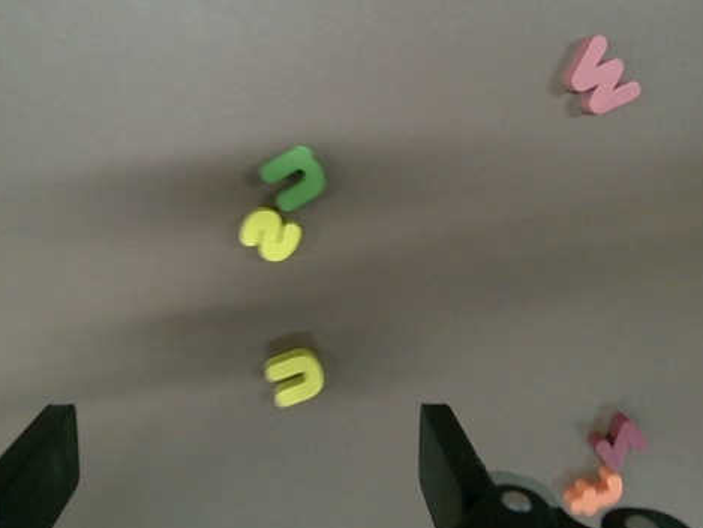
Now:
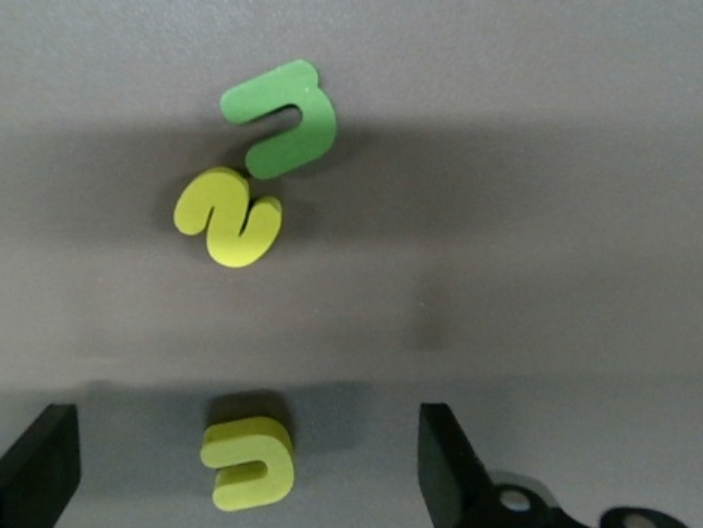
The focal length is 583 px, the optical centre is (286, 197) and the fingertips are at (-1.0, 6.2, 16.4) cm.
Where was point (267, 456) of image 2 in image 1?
[306, 369]
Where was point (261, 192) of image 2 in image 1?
[288, 218]
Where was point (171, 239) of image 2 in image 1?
[237, 248]
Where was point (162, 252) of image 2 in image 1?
[233, 257]
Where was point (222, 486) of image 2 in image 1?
[281, 390]
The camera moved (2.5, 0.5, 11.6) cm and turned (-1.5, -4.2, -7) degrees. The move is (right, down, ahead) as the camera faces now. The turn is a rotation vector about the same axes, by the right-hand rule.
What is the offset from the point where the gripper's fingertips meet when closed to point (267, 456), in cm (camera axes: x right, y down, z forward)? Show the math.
In image 1: (306, 369)
Lens distortion: small
Without the rotation = (306, 369) rotated by (1.5, 4.2, 7) degrees = (328, 357)
Disparity in y = 357 - 456 = -99 px
Pixels from centre = 357 - 197 = 160 px
Depth = (focal length · move down - pixels from centre · move ahead) / disparity = (583 · 0.5 - 160 · 11.6) / (-99) = (291.5 - 1856) / (-99) = -1564.5 / (-99) = 15.8 cm
Right of the camera = (x - centre x) · depth / focal length = (267 - 286) · 15.8 / 583 = -0.5 cm
Down from the camera = (y - centre y) · depth / focal length = (456 - 197) · 15.8 / 583 = 7.0 cm
Offset = (right, down, depth) - fingertips = (-0.5, 7.0, 15.8) - (-1.0, 6.2, 16.4) = (0.5, 0.8, -0.6) cm
Between the fingers? yes
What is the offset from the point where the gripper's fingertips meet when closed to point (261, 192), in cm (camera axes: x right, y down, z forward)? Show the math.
In image 1: (288, 218)
Lens distortion: small
Without the rotation = (288, 218) rotated by (1.5, 4.2, 7) degrees = (329, 205)
Disparity in x = 329 - 261 = 68 px
Pixels from centre = 329 - 286 = 43 px
Depth = (focal length · move right - pixels from centre · move ahead) / disparity = (583 · 2.5 - 43 · 11.6) / 68 = (1457.5 - 498.8) / 68 = 958.7 / 68 = 14.1 cm
Right of the camera = (x - centre x) · depth / focal length = (261 - 286) · 14.1 / 583 = -0.6 cm
Down from the camera = (y - centre y) · depth / focal length = (192 - 197) · 14.1 / 583 = -0.1 cm
Offset = (right, down, depth) - fingertips = (-0.6, -0.1, 14.1) - (-1.0, 6.2, 16.4) = (0.4, -6.3, -2.3) cm
Between the fingers? no
